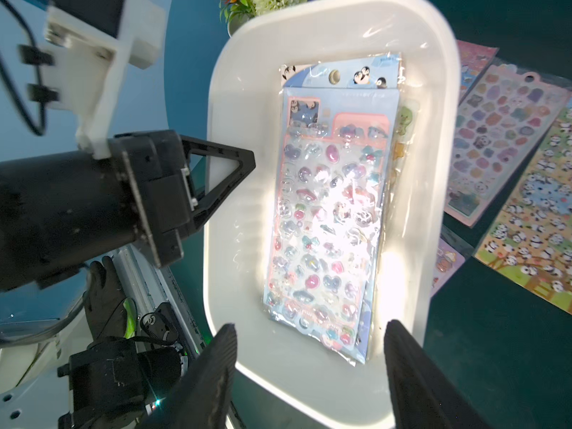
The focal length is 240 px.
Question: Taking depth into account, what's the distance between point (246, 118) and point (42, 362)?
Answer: approximately 74.9 centimetres

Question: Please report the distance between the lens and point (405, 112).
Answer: approximately 15.2 centimetres

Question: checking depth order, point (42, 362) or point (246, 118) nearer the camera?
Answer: point (246, 118)

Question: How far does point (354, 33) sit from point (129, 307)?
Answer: approximately 55.8 centimetres

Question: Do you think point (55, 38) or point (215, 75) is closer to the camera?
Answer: point (55, 38)

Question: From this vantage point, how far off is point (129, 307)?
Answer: approximately 49.1 centimetres

